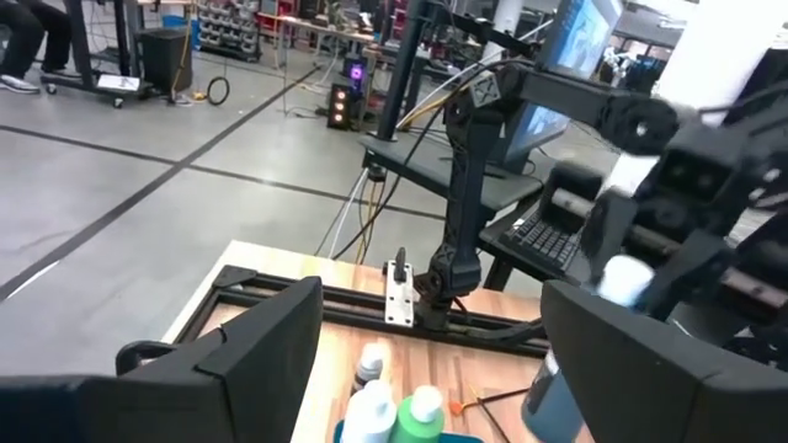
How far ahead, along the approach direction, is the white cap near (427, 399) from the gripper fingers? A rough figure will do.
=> 21 cm
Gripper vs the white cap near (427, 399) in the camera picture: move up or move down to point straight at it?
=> down
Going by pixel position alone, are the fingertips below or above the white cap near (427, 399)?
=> above
